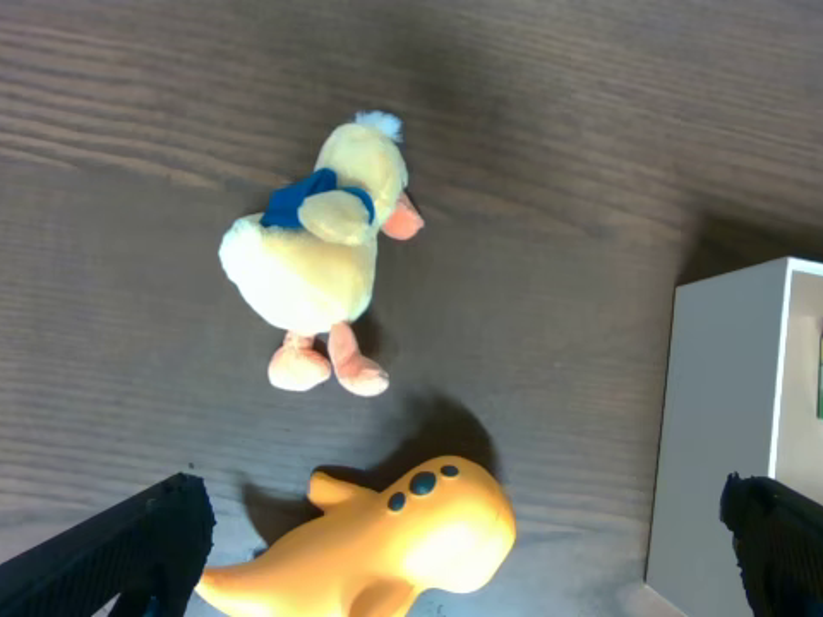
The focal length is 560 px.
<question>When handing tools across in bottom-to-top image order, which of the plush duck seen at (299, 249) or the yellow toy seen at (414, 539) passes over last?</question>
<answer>the plush duck</answer>
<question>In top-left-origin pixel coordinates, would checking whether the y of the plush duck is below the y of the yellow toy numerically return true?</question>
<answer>yes</answer>
